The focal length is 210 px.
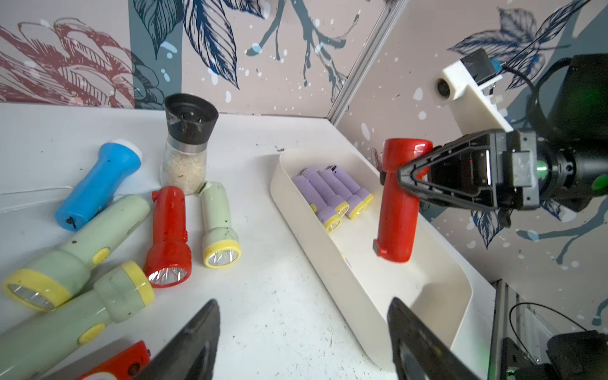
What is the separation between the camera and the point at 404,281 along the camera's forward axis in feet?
1.382

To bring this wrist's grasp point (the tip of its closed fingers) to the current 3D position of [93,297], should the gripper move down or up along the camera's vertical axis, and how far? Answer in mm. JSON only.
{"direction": "down", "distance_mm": 40}

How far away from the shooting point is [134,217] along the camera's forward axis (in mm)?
250

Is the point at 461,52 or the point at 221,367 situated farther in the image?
the point at 461,52

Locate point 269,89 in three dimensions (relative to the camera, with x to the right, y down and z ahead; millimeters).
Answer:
(-98, -265, 629)

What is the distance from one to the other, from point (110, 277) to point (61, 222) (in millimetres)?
99

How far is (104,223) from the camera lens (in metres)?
0.226

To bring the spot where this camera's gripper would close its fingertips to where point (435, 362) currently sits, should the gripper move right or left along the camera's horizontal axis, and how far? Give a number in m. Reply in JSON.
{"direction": "right", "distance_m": 0.039}

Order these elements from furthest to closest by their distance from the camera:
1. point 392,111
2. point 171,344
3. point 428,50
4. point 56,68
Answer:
1. point 392,111
2. point 428,50
3. point 56,68
4. point 171,344

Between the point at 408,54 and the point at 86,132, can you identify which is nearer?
the point at 86,132

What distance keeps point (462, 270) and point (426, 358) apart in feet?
1.408

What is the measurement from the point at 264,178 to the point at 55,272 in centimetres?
30.6

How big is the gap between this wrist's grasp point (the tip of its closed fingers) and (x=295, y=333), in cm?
21.7

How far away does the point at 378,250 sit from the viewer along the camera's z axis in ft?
0.709

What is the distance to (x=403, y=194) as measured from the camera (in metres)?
0.207

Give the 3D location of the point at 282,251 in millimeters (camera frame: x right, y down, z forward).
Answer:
(-32, 100, 344)

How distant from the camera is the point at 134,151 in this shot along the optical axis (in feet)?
0.971

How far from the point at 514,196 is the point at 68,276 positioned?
1.267 feet

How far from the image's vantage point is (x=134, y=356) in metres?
0.179

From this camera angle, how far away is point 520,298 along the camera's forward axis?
0.578 m

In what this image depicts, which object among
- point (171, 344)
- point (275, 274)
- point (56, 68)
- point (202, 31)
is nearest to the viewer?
point (171, 344)

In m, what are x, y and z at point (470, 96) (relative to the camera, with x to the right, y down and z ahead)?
(0.166, -0.083, 0.210)

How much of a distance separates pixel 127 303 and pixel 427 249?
482 mm

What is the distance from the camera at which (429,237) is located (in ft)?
1.433

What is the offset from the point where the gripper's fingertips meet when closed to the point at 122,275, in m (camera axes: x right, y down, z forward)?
(-0.167, 0.027, 0.101)

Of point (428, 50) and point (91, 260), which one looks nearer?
point (91, 260)

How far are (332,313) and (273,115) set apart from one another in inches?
22.46
